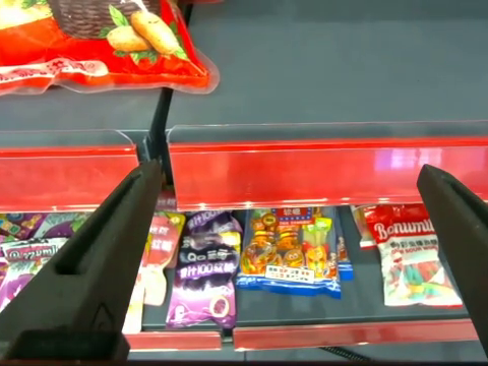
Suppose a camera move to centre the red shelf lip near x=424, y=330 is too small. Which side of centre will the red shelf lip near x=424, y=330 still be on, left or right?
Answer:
Right
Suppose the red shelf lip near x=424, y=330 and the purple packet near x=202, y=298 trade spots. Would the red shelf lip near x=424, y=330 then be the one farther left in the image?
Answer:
Yes
